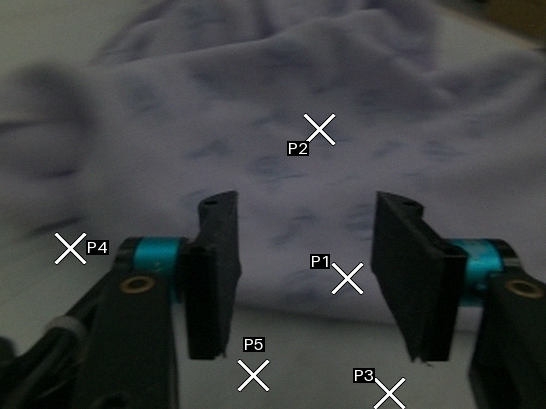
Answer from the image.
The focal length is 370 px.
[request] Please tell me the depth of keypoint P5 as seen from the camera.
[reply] 13.6 cm
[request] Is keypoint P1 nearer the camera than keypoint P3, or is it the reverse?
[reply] keypoint P3
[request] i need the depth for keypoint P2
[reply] 24.3 cm
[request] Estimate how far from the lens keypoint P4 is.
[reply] 15.9 cm
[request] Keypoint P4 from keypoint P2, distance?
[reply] 16.0 cm
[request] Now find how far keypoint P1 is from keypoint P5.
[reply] 5.9 cm
